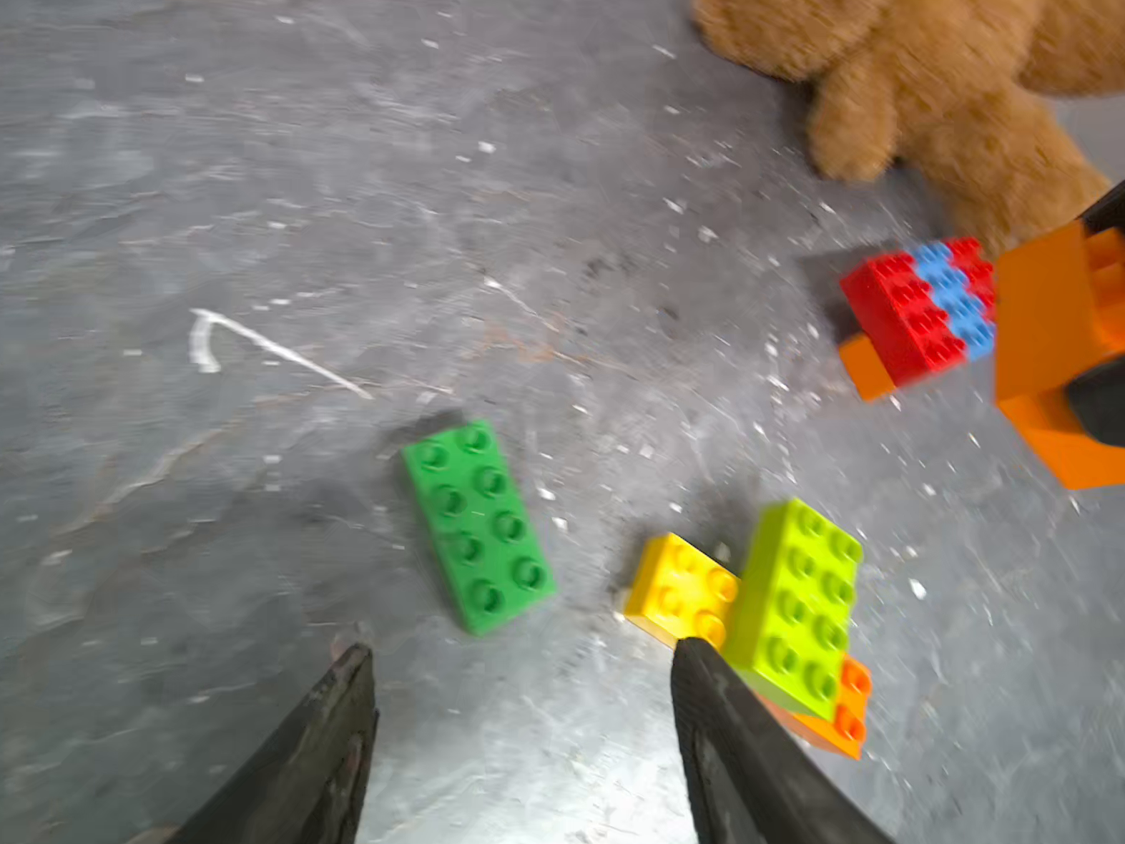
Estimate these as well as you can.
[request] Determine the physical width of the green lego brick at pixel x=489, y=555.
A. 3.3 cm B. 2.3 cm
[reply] A
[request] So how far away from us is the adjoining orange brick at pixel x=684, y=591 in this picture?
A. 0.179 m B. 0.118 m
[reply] A
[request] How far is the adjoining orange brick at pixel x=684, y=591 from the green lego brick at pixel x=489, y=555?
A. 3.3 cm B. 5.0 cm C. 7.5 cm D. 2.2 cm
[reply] C
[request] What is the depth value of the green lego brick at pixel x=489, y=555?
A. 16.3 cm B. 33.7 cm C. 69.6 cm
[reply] A
